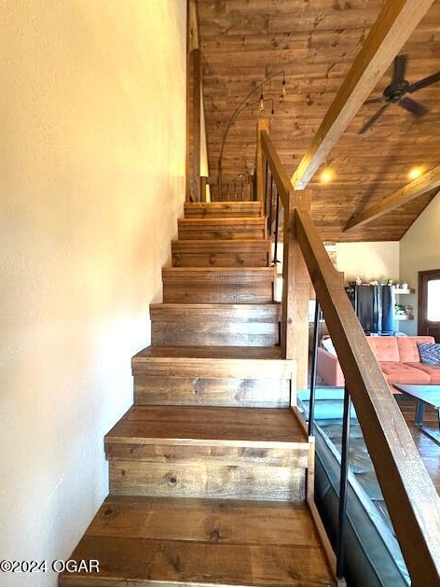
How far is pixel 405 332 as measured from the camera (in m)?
7.19

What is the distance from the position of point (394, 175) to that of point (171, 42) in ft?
16.4

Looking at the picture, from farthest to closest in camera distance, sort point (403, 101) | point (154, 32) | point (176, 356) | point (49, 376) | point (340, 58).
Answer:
point (340, 58), point (403, 101), point (154, 32), point (176, 356), point (49, 376)

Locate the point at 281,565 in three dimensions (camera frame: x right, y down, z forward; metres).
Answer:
(0.18, 0.78, 0.84)

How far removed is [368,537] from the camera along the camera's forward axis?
869 mm

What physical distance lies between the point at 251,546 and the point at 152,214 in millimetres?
1630

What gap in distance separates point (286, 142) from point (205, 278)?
4.30 meters

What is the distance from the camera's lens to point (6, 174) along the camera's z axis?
644 mm

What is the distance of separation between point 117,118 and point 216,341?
117cm

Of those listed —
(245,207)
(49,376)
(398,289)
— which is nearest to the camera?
(49,376)

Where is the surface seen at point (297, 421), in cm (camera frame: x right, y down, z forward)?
(32, 53, 120)

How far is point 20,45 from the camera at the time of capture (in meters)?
0.68

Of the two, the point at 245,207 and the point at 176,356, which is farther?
the point at 245,207

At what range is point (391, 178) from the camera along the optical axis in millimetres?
5718

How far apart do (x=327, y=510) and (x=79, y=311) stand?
1.11 m

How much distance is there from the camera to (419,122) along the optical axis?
475 centimetres

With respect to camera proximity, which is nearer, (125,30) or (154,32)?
(125,30)

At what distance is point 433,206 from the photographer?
632cm

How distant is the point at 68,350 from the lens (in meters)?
0.87

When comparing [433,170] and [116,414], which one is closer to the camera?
[116,414]

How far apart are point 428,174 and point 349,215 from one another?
247 centimetres

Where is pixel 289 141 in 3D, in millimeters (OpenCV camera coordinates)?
(1222, -2674, 5136)

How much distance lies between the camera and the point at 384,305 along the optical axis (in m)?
6.32
